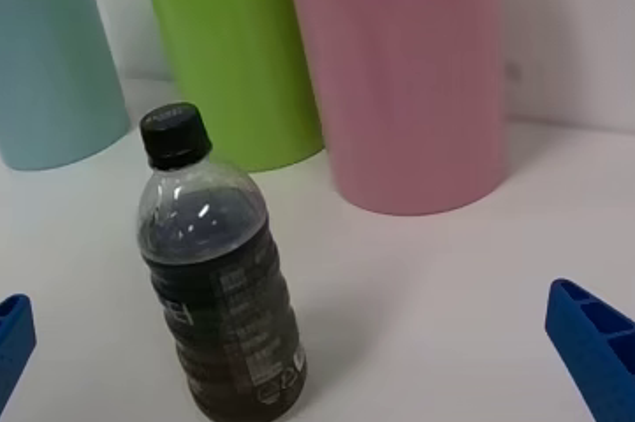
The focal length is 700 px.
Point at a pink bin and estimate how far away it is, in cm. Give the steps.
Pixel: (403, 48)
Edge pixels: (308, 65), (500, 41)
Size in pixels = √((500 - 308)² + (65 - 41)²) = 193 px
Actual size ≈ 14.4 cm
Depth = focal length × actual size / size in pixels = 700 × 14.4 / 193 = 52.2 cm
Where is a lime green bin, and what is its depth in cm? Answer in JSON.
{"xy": [231, 34], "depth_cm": 58.8}
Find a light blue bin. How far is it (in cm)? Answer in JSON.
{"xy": [29, 48], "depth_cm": 69.0}
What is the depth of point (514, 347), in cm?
40.2
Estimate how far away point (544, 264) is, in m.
0.46
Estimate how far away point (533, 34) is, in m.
0.60
